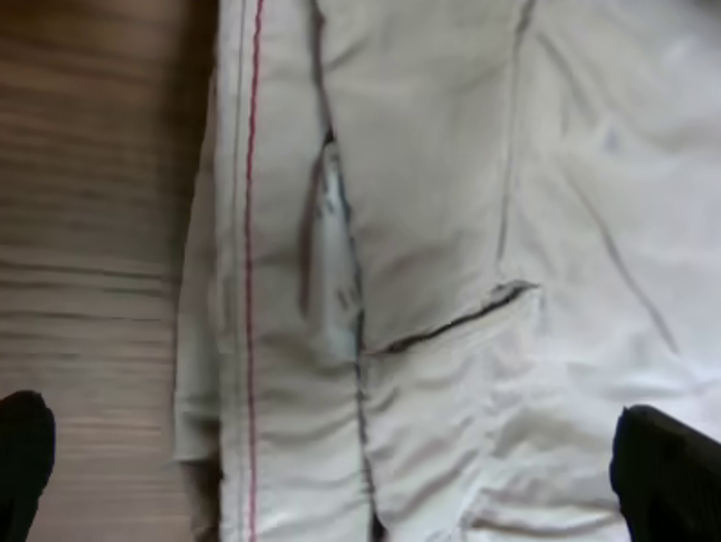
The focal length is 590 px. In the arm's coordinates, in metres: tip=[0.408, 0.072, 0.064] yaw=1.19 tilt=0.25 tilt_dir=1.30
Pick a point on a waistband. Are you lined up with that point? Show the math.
Waistband: pixel (209, 252)
Going straight down, the gripper lands at: (269, 231)
Gap right in the image ~ -0.016 m
Gap up in the image ~ -0.008 m
Image right, in the arm's axes = (cos(yaw), sin(yaw)) = (cos(1.19), sin(1.19)) = (0.372, 0.928)
Image up, in the arm's axes = (-sin(yaw), cos(yaw)) = (-0.928, 0.372)
Move = gap right * image right + gap up * image up = -0.016 * (0.372, 0.928) + (-0.008) * (-0.928, 0.372) = (0.001, -0.018) m
Target = tip + move = (0.408, 0.072) + (0.001, -0.018) = (0.409, 0.054) m
Length of the move = sqrt(0.001**2 + (-0.018)**2) = 0.018 m
Lined up (within 0.02 m)? 0.018 < 0.02, so yes
